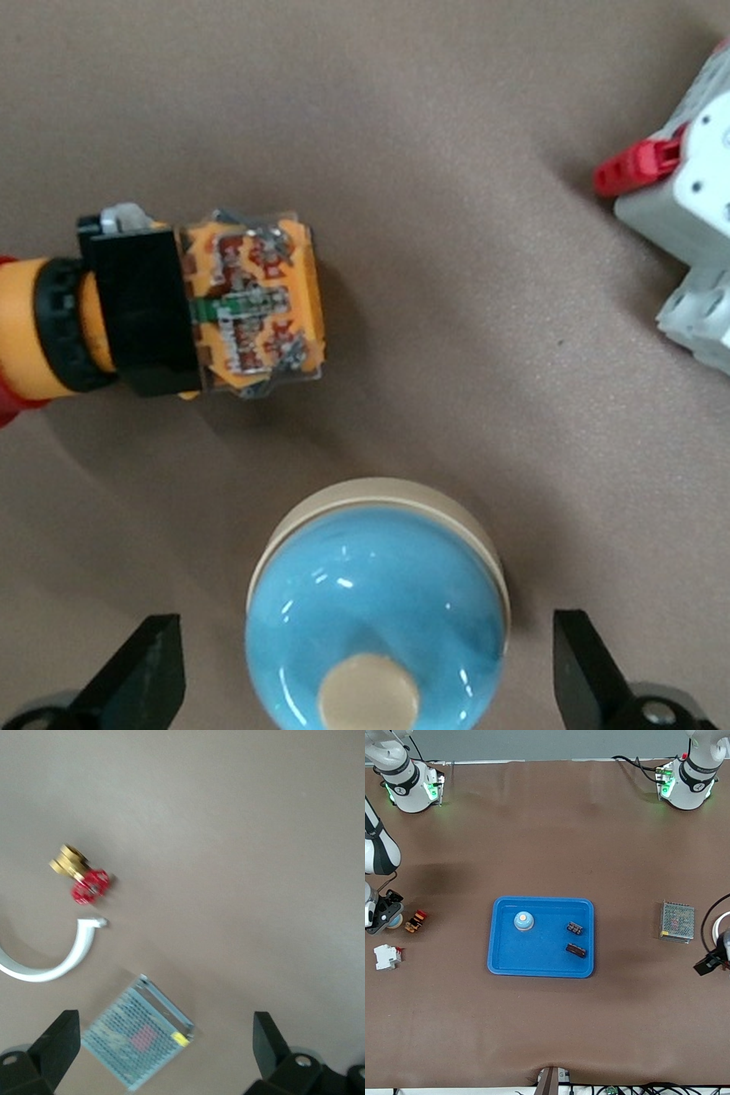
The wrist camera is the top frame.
**Question:** Shift needed to aim at the red-and-orange push button at (115, 318), excluding any forward motion?
A: left 4.5 centimeters and up 7.9 centimeters
B: left 4.5 centimeters and down 7.9 centimeters
C: right 4.5 centimeters and down 7.9 centimeters
D: right 4.5 centimeters and up 7.9 centimeters
**Answer:** A

